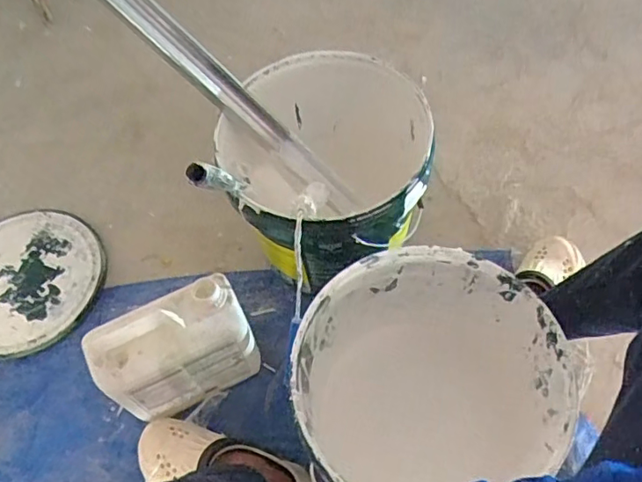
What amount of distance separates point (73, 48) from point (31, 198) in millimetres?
394

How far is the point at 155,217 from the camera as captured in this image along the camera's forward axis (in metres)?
1.06

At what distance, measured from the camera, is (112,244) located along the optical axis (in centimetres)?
104.1

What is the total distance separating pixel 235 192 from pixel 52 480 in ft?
1.77

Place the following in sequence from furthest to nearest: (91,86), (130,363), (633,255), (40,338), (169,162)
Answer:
1. (91,86)
2. (169,162)
3. (40,338)
4. (130,363)
5. (633,255)

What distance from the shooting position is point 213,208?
1.06 metres

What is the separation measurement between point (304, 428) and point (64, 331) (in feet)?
1.91

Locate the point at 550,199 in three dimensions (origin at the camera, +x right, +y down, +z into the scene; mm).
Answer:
(438, -80, 1066)

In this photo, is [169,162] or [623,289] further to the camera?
[169,162]

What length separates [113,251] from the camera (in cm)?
103.7

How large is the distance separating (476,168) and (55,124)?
896mm

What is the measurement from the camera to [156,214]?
105.9cm

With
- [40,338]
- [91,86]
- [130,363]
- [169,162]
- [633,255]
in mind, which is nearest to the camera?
[633,255]

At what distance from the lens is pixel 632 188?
1092 mm

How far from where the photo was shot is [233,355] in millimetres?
804

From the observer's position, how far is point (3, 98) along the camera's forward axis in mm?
1249

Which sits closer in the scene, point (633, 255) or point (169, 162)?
point (633, 255)

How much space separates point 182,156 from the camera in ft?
3.70

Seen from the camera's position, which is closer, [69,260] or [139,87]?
[69,260]

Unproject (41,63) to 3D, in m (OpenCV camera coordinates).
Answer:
(-0.641, -0.407, 1.281)

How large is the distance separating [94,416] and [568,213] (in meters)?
0.91

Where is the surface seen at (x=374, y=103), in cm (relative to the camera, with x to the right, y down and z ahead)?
(8.3, -21.5, 87.3)

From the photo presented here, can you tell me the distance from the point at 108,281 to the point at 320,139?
1.533ft
